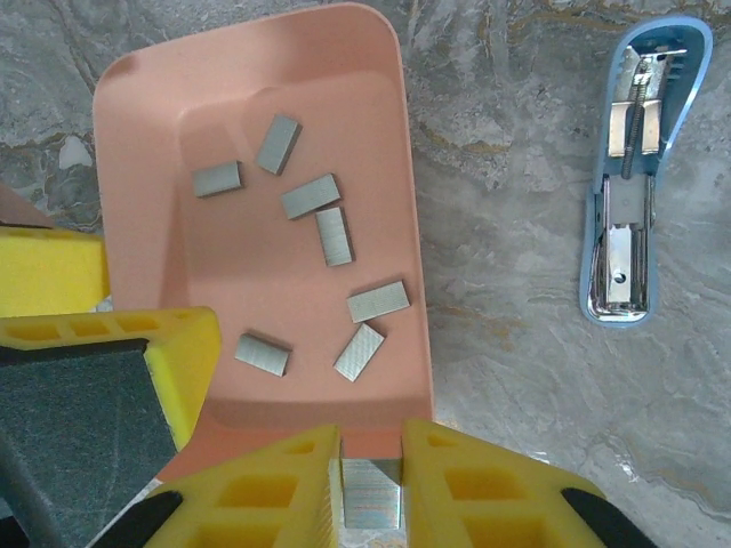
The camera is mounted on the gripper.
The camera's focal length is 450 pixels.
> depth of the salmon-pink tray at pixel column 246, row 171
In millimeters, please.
216 millimeters
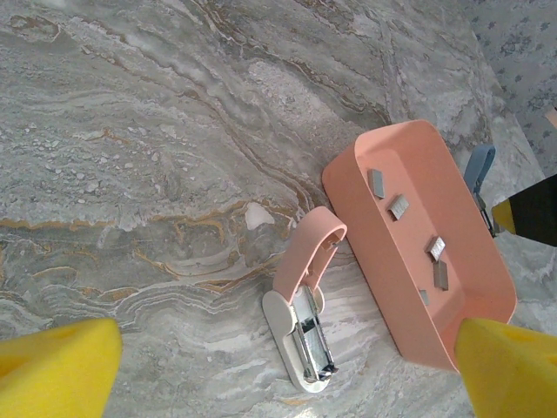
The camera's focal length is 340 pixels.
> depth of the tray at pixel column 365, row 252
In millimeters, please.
247 millimeters
